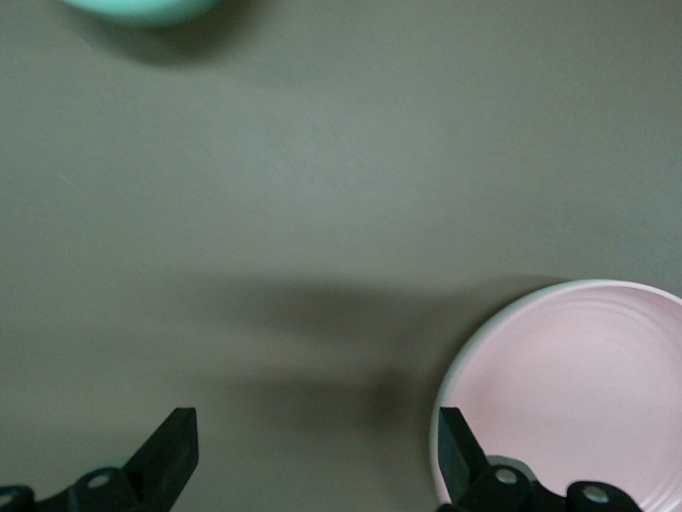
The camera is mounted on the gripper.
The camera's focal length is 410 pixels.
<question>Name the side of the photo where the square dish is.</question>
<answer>The right side, but the dish is round.</answer>
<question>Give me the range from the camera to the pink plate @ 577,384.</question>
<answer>around 10.6in</answer>
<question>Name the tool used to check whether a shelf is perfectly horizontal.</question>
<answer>A spirit level.</answer>
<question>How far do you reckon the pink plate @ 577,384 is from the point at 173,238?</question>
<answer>around 10.9in</answer>
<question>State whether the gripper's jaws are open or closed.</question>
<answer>Open.</answer>
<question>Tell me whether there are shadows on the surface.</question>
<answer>Yes, there are.</answer>
